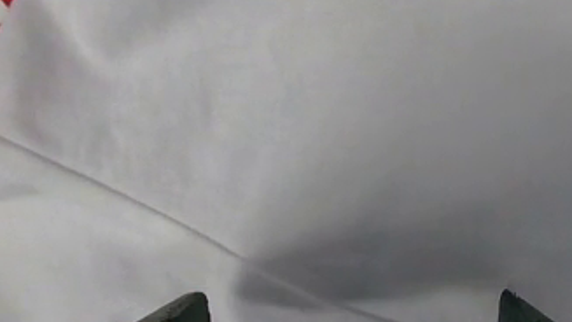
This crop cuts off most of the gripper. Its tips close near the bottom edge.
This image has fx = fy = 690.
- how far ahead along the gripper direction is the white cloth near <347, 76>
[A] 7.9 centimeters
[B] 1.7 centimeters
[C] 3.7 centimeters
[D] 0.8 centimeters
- [C] 3.7 centimeters
